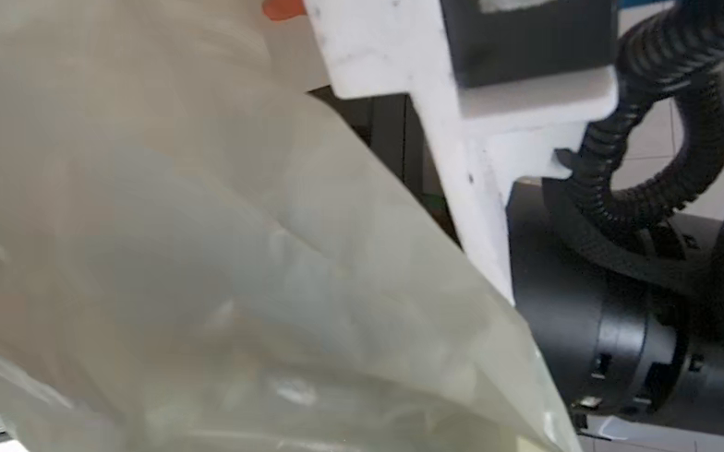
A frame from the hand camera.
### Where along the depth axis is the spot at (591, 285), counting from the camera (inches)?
6.3 in

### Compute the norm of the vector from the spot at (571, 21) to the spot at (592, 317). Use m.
0.092 m

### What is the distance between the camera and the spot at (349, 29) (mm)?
92 mm

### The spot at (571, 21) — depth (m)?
0.088 m

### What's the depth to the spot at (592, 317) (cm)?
16.1 cm

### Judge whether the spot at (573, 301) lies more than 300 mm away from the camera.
No

